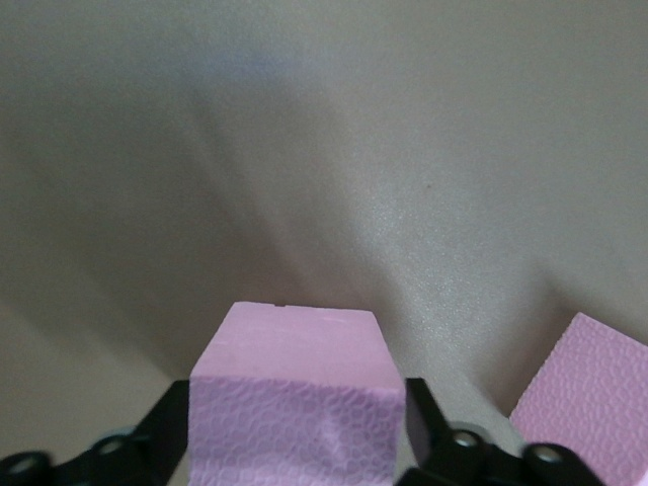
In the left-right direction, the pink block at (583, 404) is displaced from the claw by 0.110 m right.
